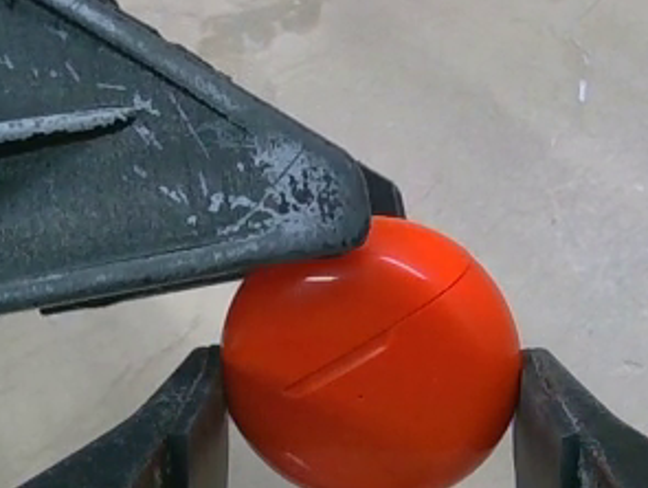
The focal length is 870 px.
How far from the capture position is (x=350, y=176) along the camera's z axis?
0.390ft

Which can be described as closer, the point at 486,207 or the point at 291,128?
the point at 291,128

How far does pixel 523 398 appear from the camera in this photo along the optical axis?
4.98 inches

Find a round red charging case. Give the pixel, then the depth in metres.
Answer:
(370,374), 0.129 metres

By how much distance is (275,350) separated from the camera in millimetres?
132

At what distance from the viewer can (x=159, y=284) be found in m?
0.120

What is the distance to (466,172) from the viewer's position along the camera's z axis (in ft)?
1.022

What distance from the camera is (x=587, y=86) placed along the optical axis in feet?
1.017

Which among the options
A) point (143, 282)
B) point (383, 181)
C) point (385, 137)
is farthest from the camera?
point (385, 137)

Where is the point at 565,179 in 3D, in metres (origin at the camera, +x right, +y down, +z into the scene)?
(0.084, -0.022, 0.296)

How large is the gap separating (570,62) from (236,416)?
230 mm

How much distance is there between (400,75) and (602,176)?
0.307ft

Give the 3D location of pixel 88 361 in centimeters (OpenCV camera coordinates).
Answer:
(-8.9, 4.5, 33.2)

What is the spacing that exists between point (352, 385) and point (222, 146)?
40 mm

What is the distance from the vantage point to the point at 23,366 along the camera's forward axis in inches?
13.49

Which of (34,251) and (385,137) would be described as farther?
(385,137)

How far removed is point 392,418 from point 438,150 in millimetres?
202

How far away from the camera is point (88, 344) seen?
1.102 ft
